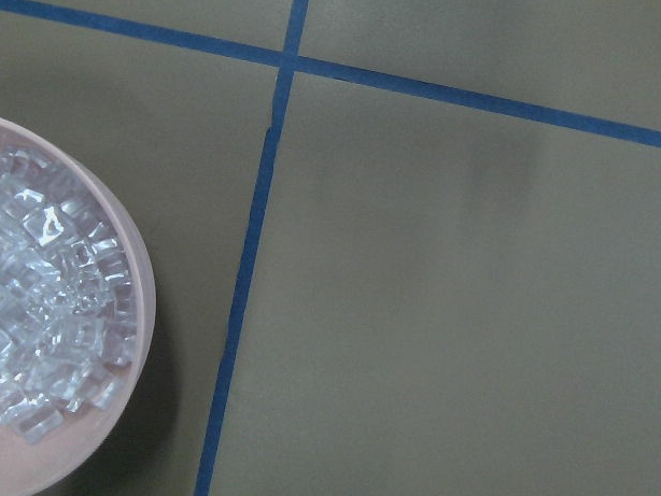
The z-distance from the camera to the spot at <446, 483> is 348 mm.
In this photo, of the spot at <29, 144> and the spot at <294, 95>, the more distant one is the spot at <294, 95>.
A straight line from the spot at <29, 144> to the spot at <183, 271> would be 120 mm long.
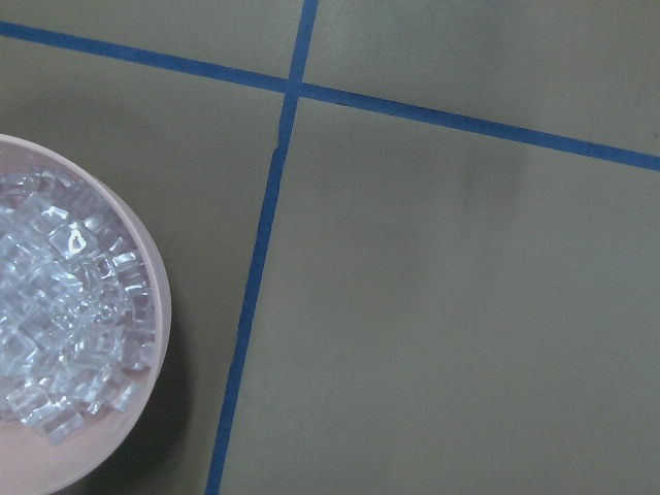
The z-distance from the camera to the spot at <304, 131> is 342 mm.
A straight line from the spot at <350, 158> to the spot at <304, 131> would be 38 mm long.
